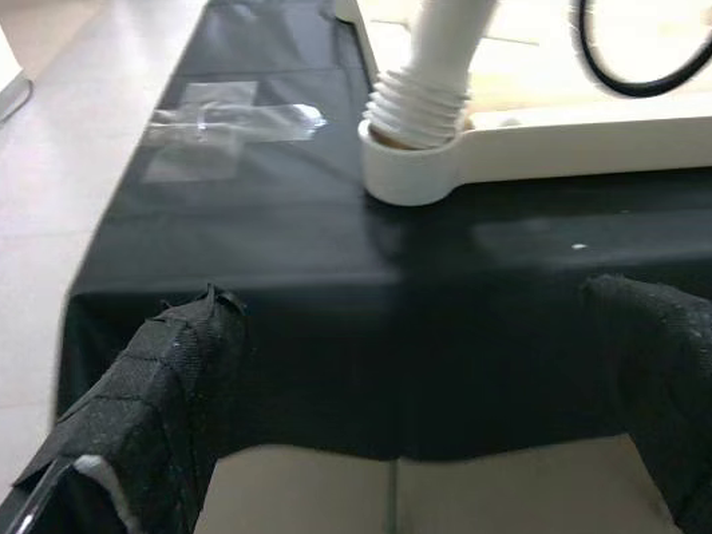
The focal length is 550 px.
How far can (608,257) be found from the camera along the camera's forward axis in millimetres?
261

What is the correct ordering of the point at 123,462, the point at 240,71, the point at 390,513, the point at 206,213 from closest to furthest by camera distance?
1. the point at 123,462
2. the point at 206,213
3. the point at 240,71
4. the point at 390,513

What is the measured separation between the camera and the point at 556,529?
2.657 feet

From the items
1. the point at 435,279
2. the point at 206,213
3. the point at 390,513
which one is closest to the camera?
the point at 435,279

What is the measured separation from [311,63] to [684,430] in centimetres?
44.9

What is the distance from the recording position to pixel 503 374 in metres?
0.279

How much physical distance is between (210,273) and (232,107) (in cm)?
18.4

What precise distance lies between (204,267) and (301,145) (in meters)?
0.125

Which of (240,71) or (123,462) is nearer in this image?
(123,462)

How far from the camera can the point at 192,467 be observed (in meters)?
0.080

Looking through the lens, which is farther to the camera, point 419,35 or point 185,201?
point 185,201

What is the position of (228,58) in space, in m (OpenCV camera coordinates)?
(-0.112, -0.184, 0.480)

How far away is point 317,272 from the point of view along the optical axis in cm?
26.6

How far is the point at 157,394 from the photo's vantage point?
7.1cm

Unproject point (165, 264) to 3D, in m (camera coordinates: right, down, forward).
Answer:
(-0.094, -0.001, 0.274)

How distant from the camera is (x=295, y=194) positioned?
316 mm

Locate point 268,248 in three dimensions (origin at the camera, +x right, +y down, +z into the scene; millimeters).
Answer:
(-44, -9, 280)

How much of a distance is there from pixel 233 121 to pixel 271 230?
0.137m

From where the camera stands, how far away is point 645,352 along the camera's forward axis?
3.20 inches

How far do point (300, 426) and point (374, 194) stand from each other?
0.435 feet

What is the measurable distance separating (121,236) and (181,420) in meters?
0.241

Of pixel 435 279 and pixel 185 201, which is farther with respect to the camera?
pixel 185 201

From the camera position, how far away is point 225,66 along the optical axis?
46.7 cm
